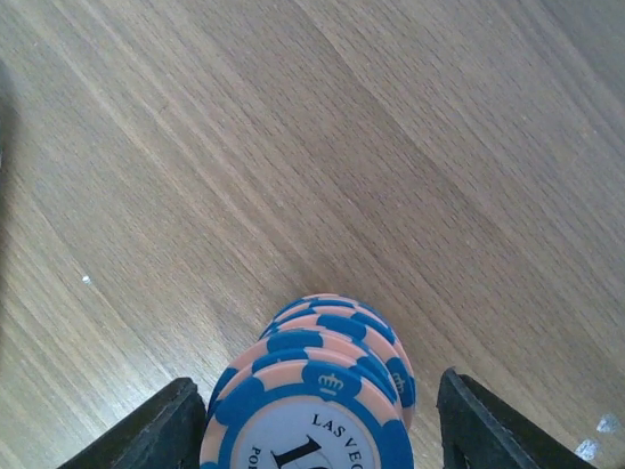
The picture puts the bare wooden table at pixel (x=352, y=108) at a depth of 134mm.
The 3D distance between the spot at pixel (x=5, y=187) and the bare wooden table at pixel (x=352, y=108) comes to 110mm.
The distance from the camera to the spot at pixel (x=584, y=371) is 127mm.
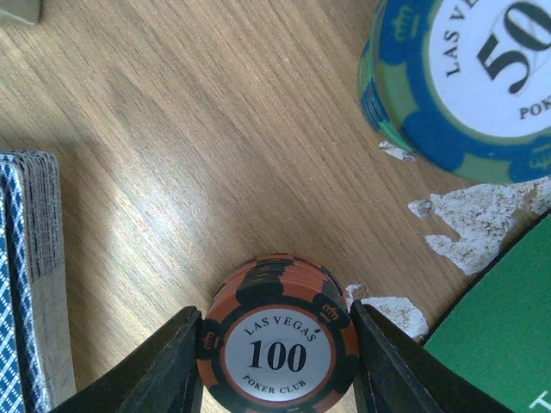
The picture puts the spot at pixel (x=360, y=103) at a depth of 92mm.
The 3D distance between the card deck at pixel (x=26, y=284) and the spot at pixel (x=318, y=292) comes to 69mm.
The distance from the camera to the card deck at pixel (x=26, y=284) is 78mm.
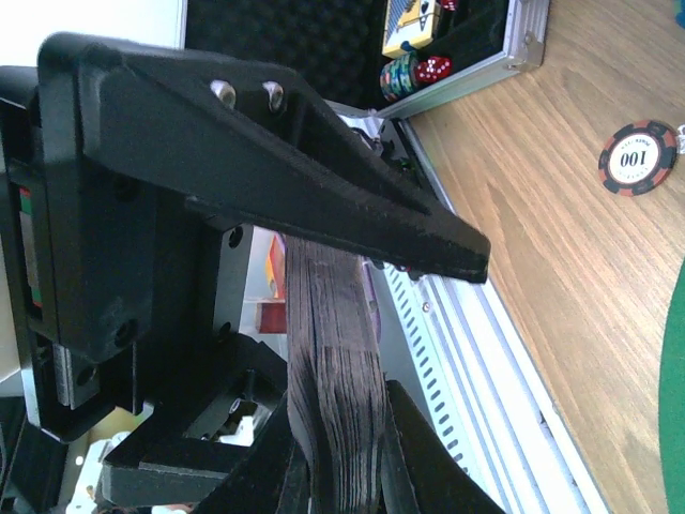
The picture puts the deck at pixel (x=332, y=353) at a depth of 78mm.
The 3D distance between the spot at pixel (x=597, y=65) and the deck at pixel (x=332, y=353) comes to 269mm.
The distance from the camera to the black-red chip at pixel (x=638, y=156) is 222mm.
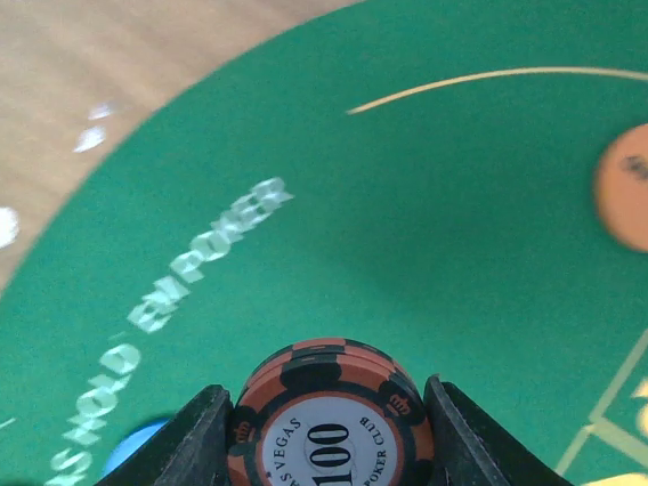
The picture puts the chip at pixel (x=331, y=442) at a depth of 82mm.
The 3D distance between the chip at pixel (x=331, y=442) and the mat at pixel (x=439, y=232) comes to 102mm.
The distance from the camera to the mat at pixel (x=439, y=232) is 165mm.
